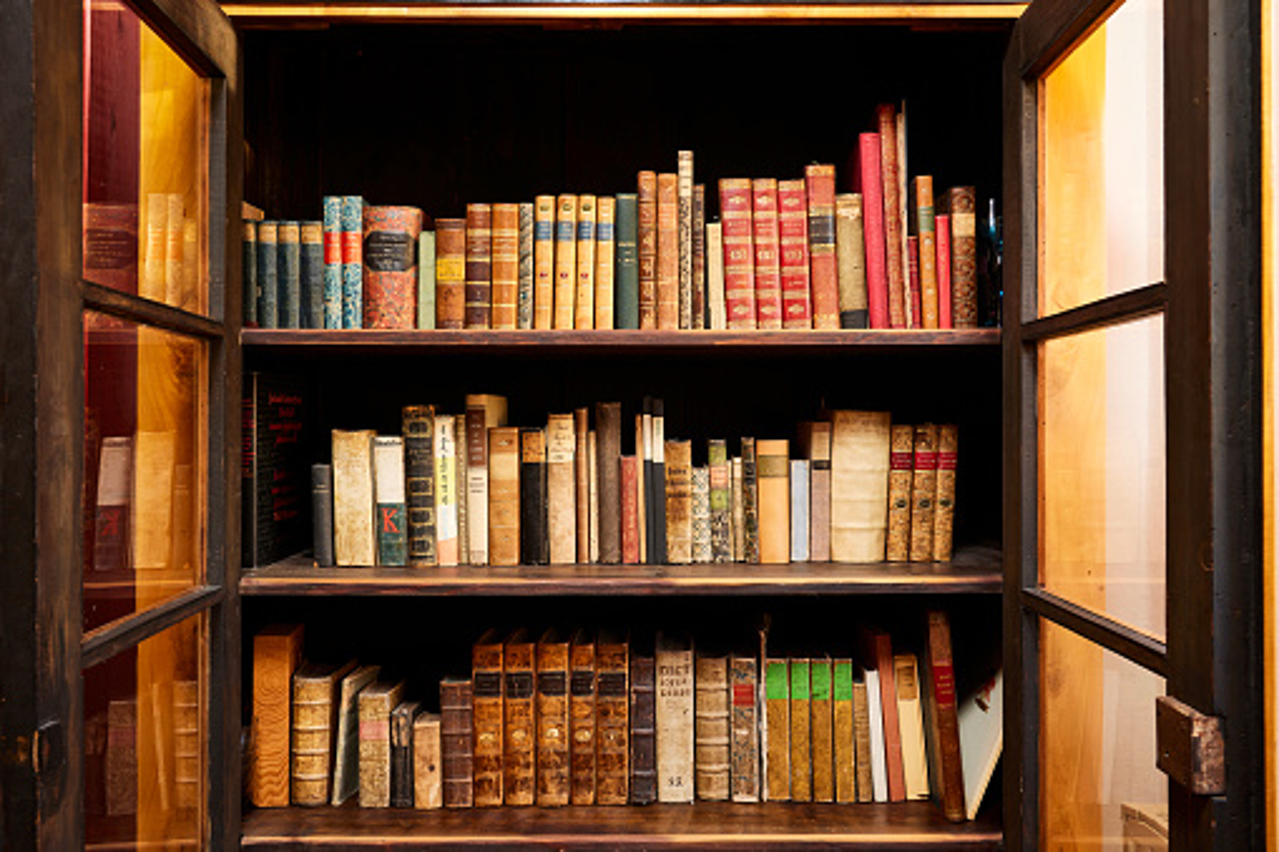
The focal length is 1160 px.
The distance from the red book spine at (873, 229) to the glass pane at (1104, 471) is 46 cm.
Measured point to point, the book at (272, 712) and the leather-bound book at (551, 720) are 38 cm apart.
Comparing the red book spine at (873, 229) and the glass pane at (1104, 471), the smaller distance from the camera belongs to the glass pane.
Going straight from the row of book at (626, 725) to the wooden shelf at (631, 579) covers 22 cm.
The estimated depth of the book at (272, 712) from the camera is 157 cm.
